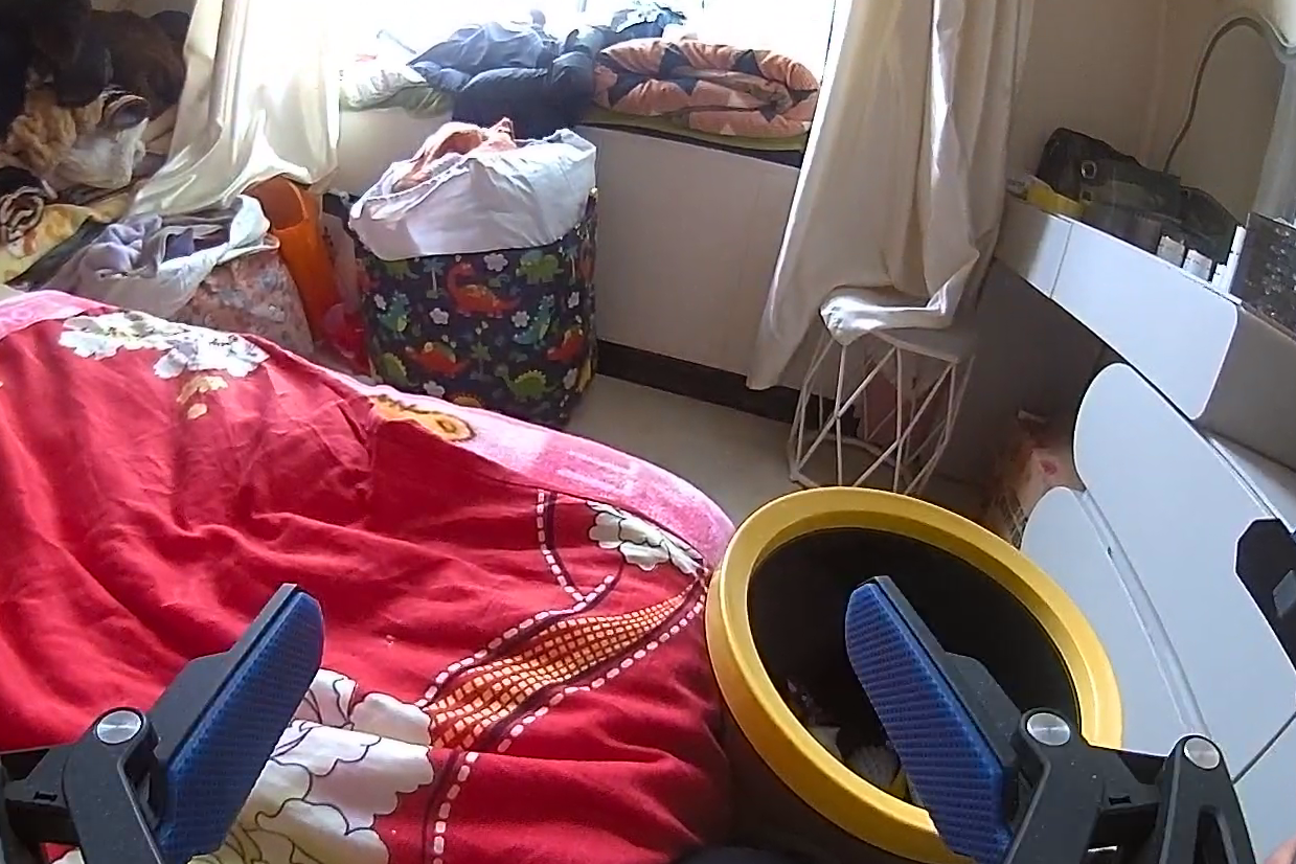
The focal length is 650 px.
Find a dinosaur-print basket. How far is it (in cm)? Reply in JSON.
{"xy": [499, 331], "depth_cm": 125.8}
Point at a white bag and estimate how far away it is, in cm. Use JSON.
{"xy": [499, 199], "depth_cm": 114.1}
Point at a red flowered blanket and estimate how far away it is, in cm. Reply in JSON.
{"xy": [463, 770], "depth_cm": 21.5}
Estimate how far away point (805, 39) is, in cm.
173.9
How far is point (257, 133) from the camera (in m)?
1.48
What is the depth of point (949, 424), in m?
1.19
